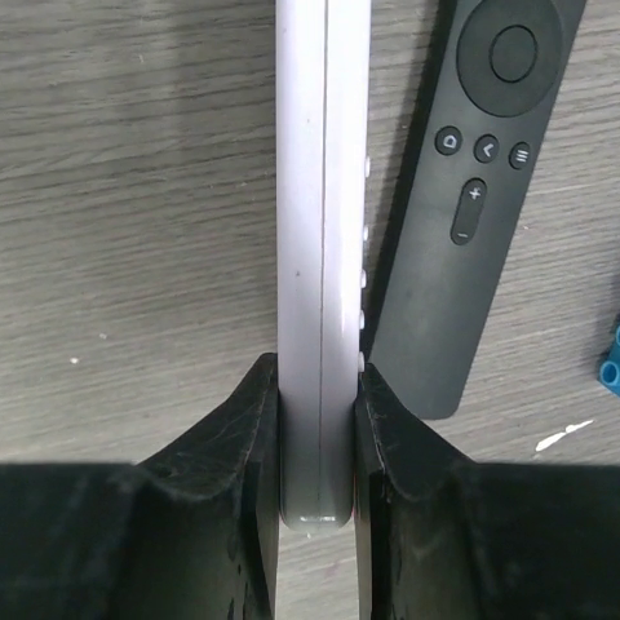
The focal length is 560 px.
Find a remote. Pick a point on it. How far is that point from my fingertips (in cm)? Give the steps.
Where the fingertips would meet: pixel (319, 375), depth ≈ 14.9 cm
Remote: pixel (500, 41), depth ≈ 14.9 cm
Ahead = object depth - fingertip depth = 14.9 - 14.9 = 0.0 cm
Right of the fingertips ≈ 4.9 cm
Down from the fingertips ≈ -8.9 cm
Total distance = sqrt(ahead^2 + right^2 + down^2) = sqrt(0.0^2 + 4.9^2 + (-8.9)^2) = 10.2 cm
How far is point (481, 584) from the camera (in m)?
0.042
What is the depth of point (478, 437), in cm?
21.9
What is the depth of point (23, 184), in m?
0.144
